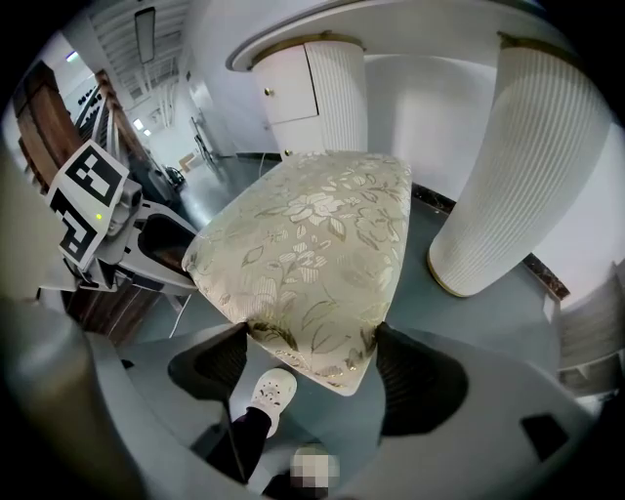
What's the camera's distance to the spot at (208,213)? 1079 mm.
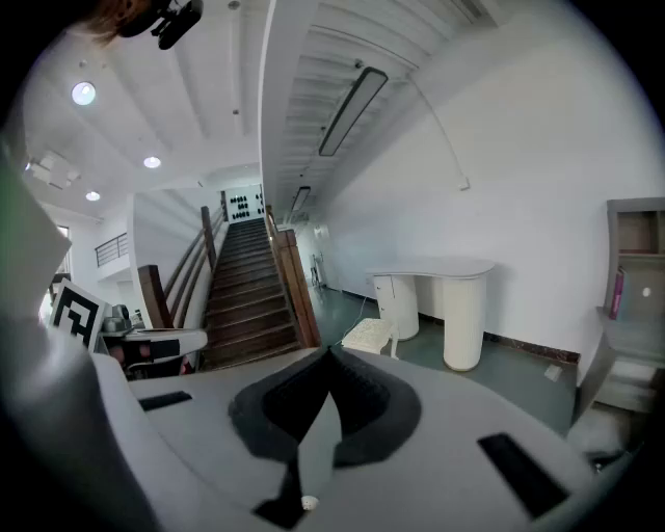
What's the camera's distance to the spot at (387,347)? 1347 mm.
